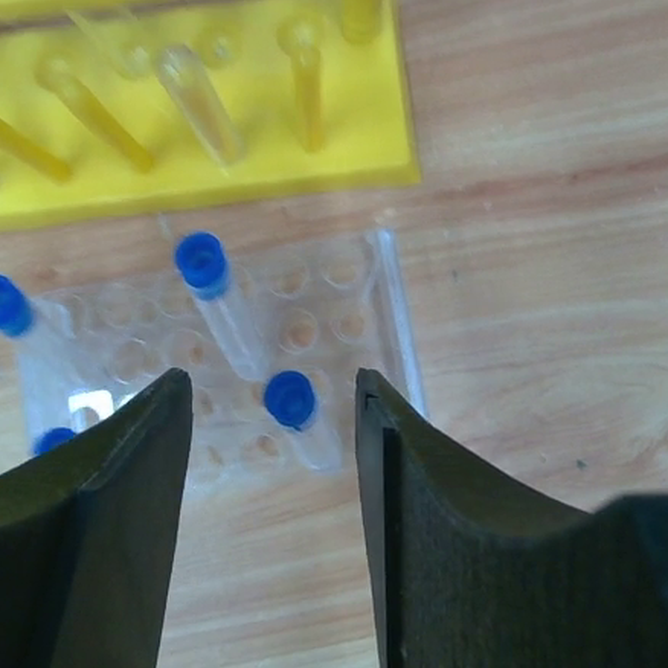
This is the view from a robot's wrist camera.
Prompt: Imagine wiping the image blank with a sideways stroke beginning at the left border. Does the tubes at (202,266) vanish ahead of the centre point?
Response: yes

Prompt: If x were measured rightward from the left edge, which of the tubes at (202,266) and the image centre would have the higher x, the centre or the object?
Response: the centre

